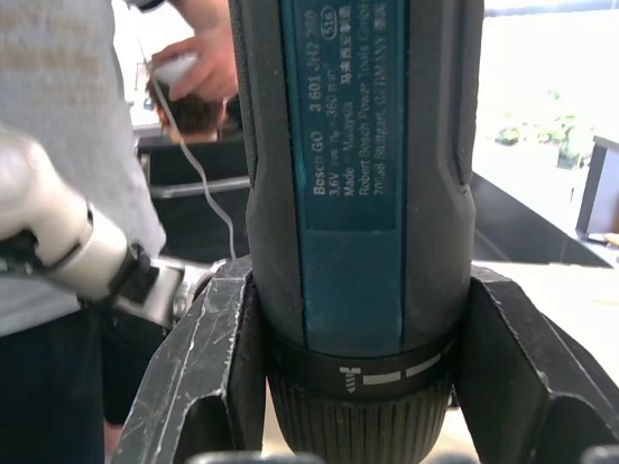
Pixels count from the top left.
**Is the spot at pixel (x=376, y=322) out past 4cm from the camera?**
yes

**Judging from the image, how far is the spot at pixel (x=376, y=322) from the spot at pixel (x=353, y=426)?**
about 2.2cm

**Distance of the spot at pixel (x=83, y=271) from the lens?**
about 31.5cm

